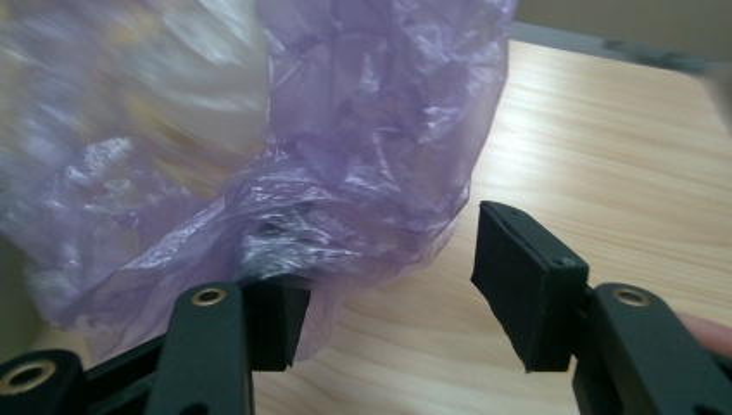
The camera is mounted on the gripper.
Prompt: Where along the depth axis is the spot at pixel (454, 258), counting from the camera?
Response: 20.0 cm

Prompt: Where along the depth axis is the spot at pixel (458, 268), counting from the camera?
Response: 19.5 cm

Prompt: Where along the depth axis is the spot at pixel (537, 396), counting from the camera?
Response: 15.3 cm

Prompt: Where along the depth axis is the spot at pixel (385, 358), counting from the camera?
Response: 16.1 cm

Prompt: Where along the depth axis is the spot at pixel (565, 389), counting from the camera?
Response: 15.5 cm

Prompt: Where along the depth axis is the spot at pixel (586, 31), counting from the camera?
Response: 134.9 cm

